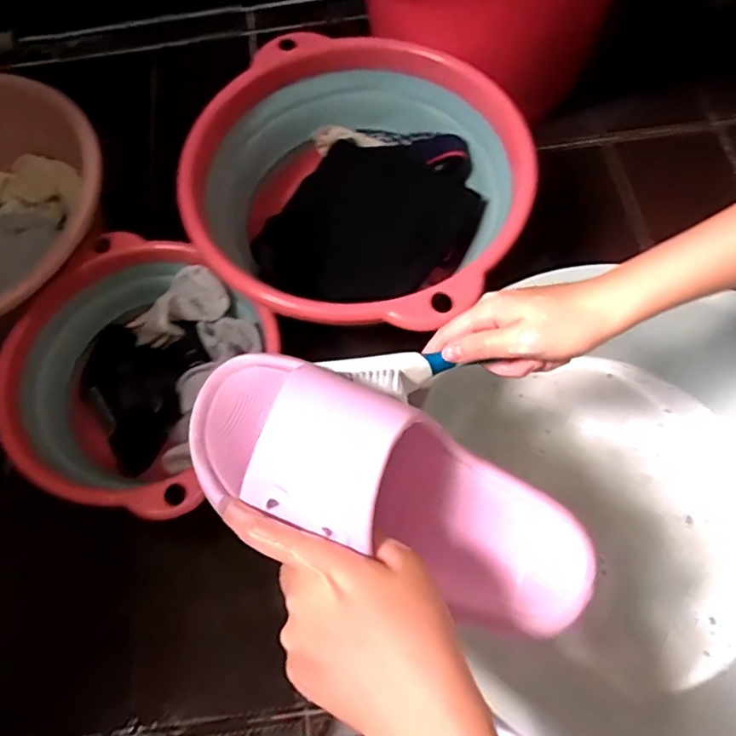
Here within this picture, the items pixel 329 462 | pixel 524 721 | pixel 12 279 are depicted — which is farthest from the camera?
pixel 12 279

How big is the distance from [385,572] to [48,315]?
0.474m

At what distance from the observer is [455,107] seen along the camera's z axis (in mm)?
652

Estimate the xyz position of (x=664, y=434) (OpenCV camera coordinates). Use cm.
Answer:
(29.9, 6.7, 56.2)

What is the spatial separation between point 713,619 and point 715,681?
0.049 m

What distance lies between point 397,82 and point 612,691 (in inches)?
26.29

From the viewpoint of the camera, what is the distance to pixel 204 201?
1.914ft

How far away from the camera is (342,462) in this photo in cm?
29.1

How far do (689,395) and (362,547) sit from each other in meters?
0.447

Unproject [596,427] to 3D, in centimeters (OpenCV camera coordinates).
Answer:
(23.2, 6.0, 56.4)

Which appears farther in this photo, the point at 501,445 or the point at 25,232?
the point at 25,232

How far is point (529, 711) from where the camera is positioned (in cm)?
37.2

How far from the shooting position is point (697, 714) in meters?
0.466

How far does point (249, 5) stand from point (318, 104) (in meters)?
0.353

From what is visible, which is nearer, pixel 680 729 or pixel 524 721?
pixel 524 721

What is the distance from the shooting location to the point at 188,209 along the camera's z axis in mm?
559

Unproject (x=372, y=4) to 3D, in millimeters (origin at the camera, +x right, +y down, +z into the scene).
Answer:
(6, -433, 664)

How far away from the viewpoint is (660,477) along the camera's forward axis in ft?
1.780

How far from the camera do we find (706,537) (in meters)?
0.520

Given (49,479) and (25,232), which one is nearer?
(49,479)

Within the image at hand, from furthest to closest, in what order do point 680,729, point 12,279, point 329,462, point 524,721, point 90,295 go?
point 12,279 > point 90,295 > point 680,729 > point 524,721 > point 329,462

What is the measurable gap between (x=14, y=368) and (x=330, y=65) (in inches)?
18.65

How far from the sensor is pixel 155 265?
1.979 ft
